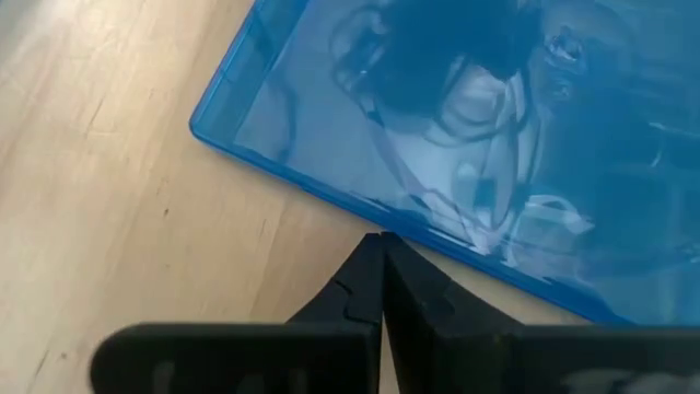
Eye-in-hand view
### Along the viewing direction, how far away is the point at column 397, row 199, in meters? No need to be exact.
0.12

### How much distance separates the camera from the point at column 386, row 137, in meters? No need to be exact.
0.12

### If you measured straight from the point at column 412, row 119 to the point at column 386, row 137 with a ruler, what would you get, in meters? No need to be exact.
0.01

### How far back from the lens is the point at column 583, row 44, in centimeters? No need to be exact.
12

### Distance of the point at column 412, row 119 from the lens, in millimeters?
121

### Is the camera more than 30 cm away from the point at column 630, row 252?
No

